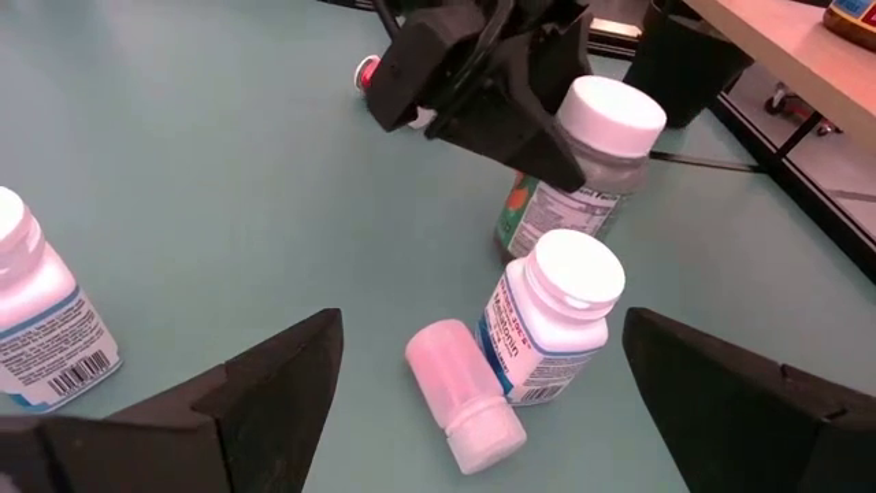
lateral correction for the upright white bottle at [556, 322]:
right 36 millimetres
the upright white bottle at [556, 322] distance from lens:
177 millimetres
